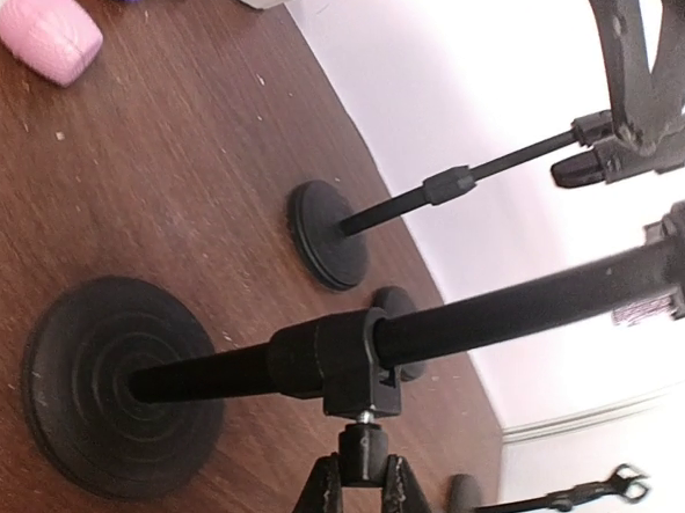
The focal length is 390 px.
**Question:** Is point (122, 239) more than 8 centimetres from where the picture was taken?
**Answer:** yes

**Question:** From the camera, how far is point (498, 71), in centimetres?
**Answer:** ~47.3 centimetres

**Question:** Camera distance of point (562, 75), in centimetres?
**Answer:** ~44.3 centimetres

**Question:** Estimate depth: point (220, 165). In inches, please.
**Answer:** ~11.3 inches

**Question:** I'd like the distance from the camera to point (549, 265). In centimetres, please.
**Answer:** ~57.2 centimetres

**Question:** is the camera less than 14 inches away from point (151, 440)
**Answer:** yes

